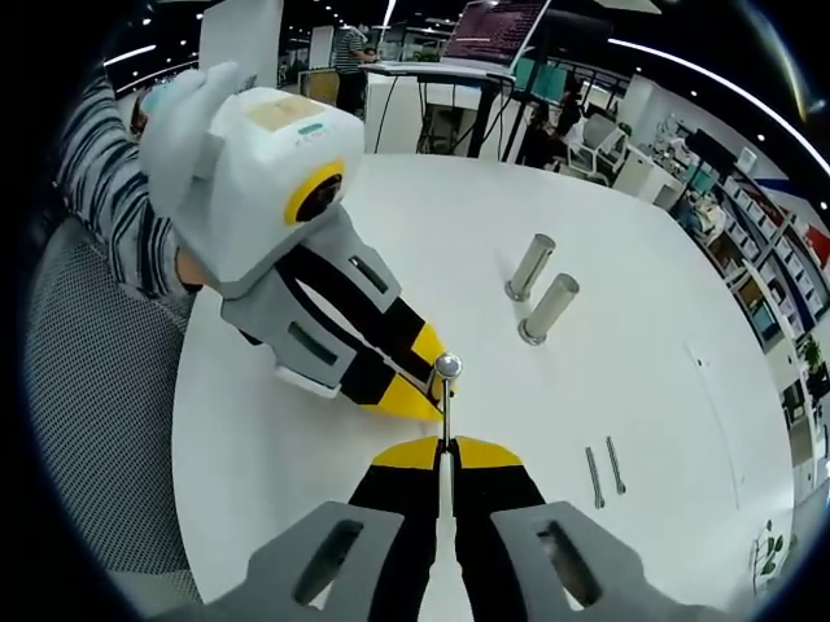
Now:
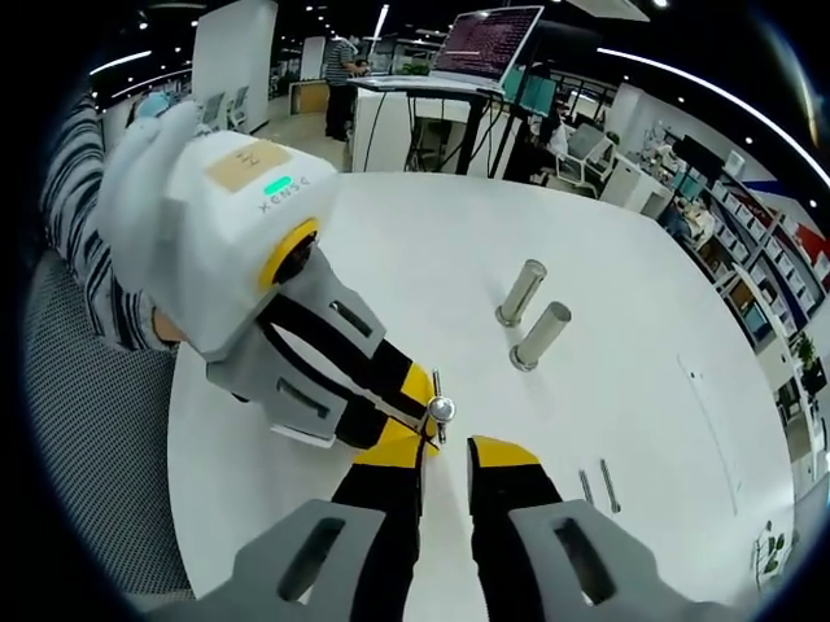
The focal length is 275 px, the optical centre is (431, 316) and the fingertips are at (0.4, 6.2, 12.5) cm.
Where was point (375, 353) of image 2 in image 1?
[389, 308]
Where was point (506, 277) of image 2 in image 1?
[515, 254]
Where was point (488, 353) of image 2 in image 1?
[496, 324]
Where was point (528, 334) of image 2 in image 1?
[536, 307]
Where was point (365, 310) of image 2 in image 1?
[382, 267]
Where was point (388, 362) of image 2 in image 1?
[401, 318]
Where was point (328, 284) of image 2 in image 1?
[349, 240]
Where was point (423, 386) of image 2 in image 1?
[433, 347]
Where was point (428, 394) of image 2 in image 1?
[436, 354]
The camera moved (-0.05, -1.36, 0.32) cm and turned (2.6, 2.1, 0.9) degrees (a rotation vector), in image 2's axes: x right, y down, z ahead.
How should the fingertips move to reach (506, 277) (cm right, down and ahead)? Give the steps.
Same point in image 1: (515, 254)
Lens distortion: too large to triangulate
Depth ≈ 29.0 cm
Right of the camera ≈ 8.2 cm
Down from the camera ≈ -4.2 cm
From the fingertips = (right, down, depth) − fingertips = (8.2, -4.2, 29.0) − (0.4, 6.2, 12.5) = (7.8, -10.4, 16.5) cm
If I closed now, would that point be between the fingertips? no
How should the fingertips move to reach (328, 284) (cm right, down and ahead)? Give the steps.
Same point in image 1: (349, 240)
Lens distortion: too large to triangulate
Depth ≈ 13.1 cm
Right of the camera ≈ -5.2 cm
Down from the camera ≈ -1.6 cm
From the fingertips = (right, down, depth) − fingertips = (-5.2, -1.6, 13.1) − (0.4, 6.2, 12.5) = (-5.6, -7.8, 0.6) cm
If I closed now, would that point be between the fingertips? no
